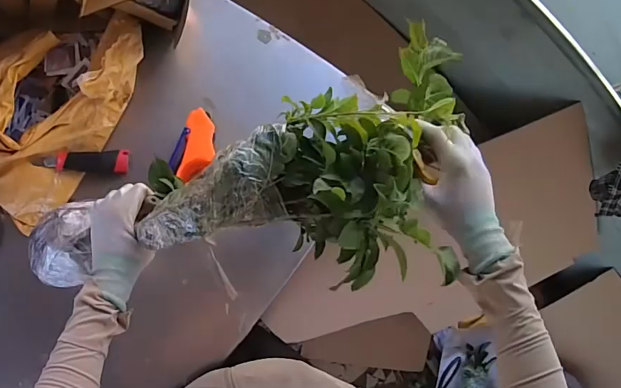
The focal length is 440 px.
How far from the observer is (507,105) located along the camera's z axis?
1024mm

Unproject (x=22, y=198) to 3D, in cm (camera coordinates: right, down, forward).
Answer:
(-47.7, 0.5, 62.0)

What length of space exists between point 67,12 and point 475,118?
98.1 cm

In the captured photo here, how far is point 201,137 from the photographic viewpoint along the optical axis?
0.67 metres

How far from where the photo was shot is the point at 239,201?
44.3cm

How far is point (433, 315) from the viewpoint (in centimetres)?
152.9

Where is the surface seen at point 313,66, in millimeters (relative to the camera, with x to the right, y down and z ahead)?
(12, -235, 793)

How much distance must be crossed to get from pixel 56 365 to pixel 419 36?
75.1cm

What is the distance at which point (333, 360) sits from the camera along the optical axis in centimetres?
149.2

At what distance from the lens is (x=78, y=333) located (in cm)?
40.8

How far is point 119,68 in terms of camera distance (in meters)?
0.64

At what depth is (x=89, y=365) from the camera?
15.85 inches

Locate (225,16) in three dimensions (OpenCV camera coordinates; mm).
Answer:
(-153, -347, 791)

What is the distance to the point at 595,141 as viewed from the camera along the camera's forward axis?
0.95 m
